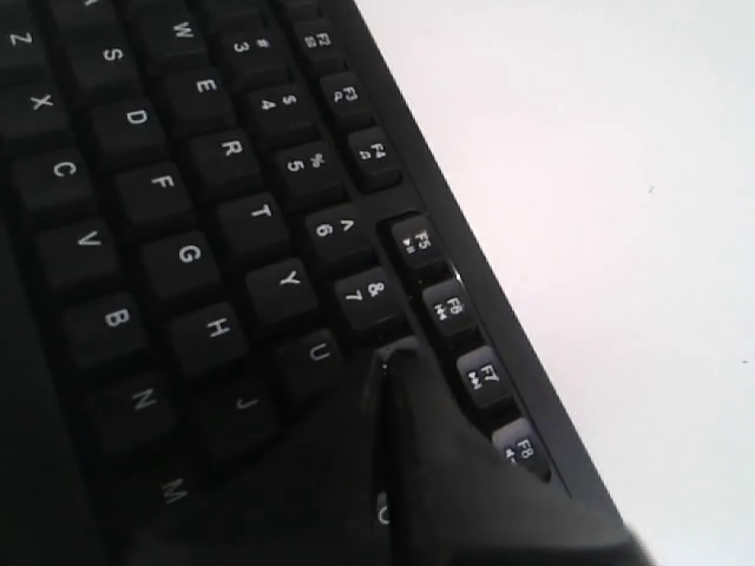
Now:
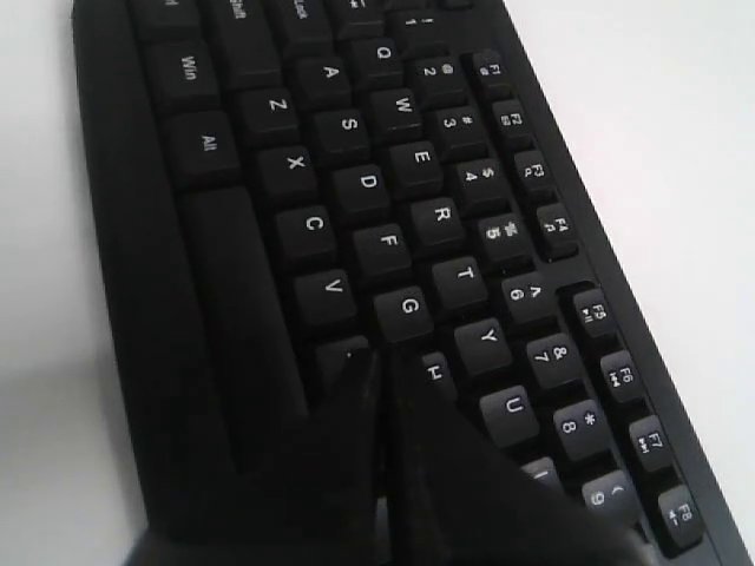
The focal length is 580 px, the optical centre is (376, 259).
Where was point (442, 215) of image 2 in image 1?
[232, 149]
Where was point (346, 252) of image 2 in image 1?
[109, 200]
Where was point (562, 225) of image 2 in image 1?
[379, 151]
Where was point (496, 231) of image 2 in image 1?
[299, 163]
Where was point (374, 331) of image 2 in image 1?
[144, 286]
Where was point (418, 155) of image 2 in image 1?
[200, 84]
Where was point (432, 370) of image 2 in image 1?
[217, 323]
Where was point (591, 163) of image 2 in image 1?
[435, 91]
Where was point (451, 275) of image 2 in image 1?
[242, 215]
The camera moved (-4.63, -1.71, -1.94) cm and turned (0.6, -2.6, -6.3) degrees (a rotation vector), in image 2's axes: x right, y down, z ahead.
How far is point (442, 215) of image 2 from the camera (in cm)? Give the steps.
Match in image 1: (232, 149)
Lens distortion: small
With the camera's turn undone = (232, 149) rotated by (-0.6, 2.6, 6.3) degrees = (272, 143)
Parallax in x = 272 - 442 = -170 px
Pixels from centre = 272 - 376 = -104 px
Depth = (focal length * move right - pixels from centre * move ahead) / parallax = (580 * (-4.63) - (-104) * (-1.94)) / (-170) = (-2685.4 - 201.76) / (-170) = -2887.16 / (-170) = 17.0 cm
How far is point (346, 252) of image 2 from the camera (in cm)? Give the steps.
Match in image 1: (109, 200)
Lens distortion: small
With the camera's turn undone = (109, 200) rotated by (-0.6, 2.6, 6.3) degrees = (148, 180)
Parallax in x = 148 - 346 = -198 px
Pixels from centre = 148 - 376 = -228 px
Depth = (focal length * move right - pixels from centre * move ahead) / parallax = (580 * (-4.63) - (-228) * (-1.94)) / (-198) = (-2685.4 - 442.32) / (-198) = -3127.72 / (-198) = 15.8 cm
